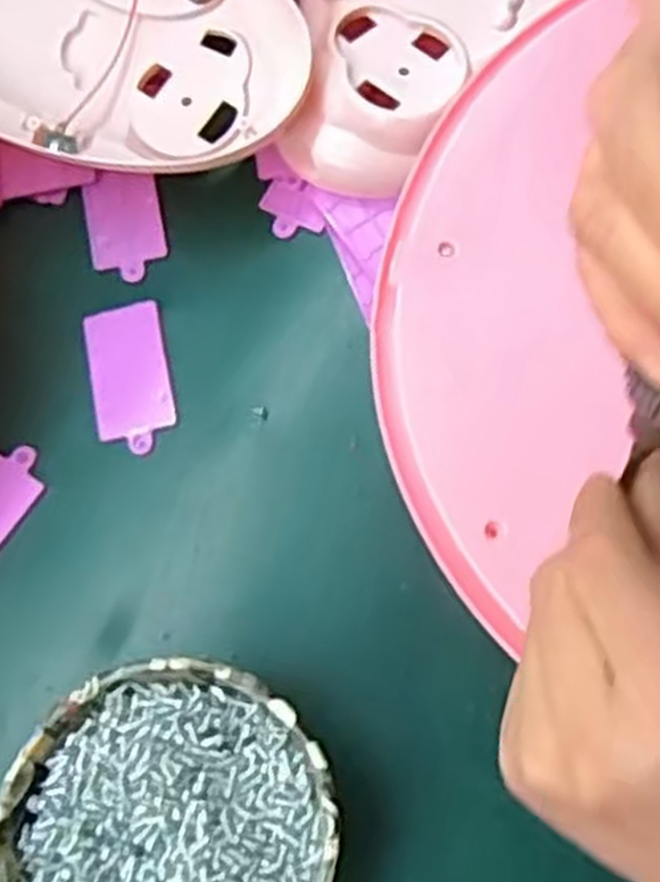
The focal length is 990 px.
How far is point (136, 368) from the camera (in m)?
0.431
